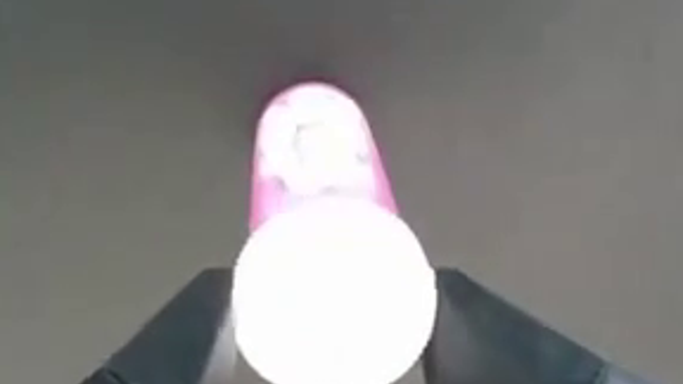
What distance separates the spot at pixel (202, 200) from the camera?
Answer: Approx. 0.148 m.
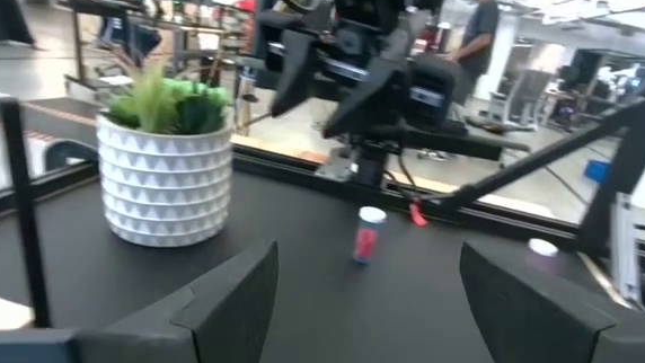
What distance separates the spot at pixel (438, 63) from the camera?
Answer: Approx. 0.285 m.
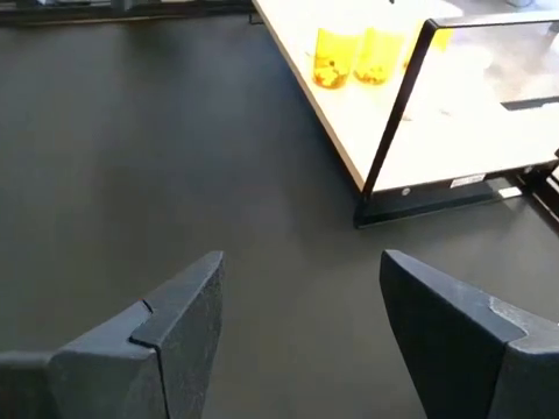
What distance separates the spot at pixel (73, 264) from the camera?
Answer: Approx. 0.287 m.
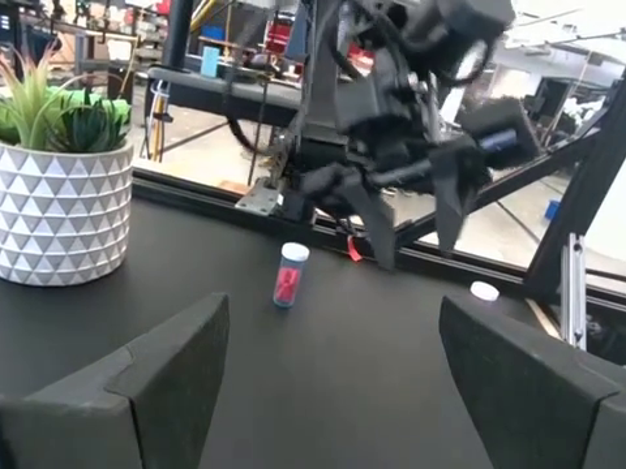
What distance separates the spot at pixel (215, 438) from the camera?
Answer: Approx. 0.276 m.
